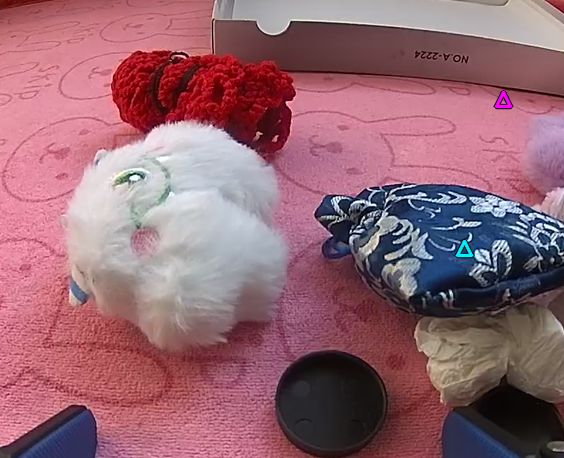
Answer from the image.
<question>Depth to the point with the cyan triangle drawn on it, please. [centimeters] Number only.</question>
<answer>13.4</answer>
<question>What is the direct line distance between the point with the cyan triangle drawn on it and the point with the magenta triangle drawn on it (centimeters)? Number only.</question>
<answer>23.4</answer>
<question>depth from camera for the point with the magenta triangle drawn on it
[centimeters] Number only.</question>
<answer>32.5</answer>
